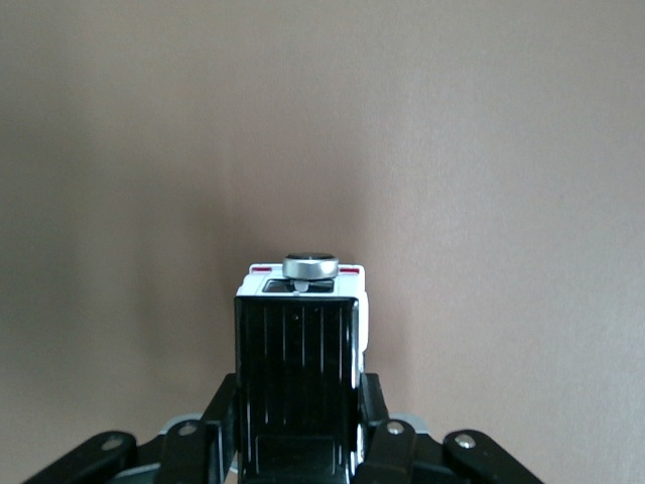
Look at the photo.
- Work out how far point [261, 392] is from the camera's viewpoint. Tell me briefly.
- Roughly 0.130 m.
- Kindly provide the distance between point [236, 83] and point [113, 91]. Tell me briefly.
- I'd say 0.056 m.
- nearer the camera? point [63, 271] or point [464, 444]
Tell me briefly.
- Point [464, 444], I think.
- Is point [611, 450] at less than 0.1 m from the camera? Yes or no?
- no
